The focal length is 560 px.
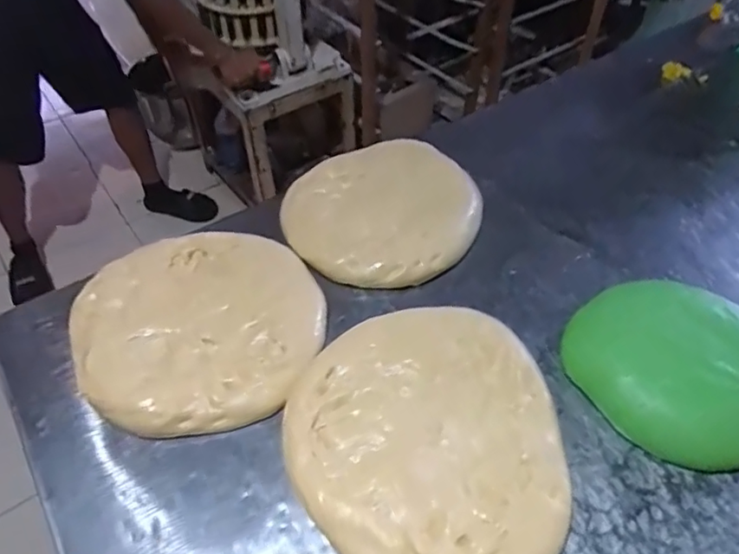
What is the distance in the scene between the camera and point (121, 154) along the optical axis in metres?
2.283

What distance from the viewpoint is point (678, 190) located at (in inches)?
32.17

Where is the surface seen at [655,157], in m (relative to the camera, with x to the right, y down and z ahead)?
(0.445, -0.187, 0.880)

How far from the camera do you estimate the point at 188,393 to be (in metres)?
0.575

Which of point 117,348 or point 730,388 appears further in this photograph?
point 117,348

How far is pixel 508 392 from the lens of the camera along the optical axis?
0.574m

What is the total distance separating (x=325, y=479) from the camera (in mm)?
514

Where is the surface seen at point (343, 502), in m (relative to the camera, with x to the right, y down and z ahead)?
(-0.023, 0.200, 0.501)

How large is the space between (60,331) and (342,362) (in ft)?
1.064

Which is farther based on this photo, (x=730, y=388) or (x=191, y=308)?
(x=191, y=308)

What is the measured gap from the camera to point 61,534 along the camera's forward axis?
521mm

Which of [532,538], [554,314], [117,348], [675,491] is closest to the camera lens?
[532,538]

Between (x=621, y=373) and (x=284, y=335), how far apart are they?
1.156 feet

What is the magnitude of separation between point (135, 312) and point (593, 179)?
651 mm

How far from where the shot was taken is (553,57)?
2.536 m

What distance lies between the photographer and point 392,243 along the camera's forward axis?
27.66 inches

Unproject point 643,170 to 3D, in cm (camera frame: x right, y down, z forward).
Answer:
(41.5, -16.2, 85.5)

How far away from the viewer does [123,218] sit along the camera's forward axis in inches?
81.60

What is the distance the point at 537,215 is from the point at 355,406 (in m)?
0.393

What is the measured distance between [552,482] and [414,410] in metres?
0.141

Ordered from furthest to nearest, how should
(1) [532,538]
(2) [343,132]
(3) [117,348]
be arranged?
(2) [343,132], (3) [117,348], (1) [532,538]

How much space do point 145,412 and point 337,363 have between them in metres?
0.195

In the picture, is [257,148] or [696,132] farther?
[257,148]
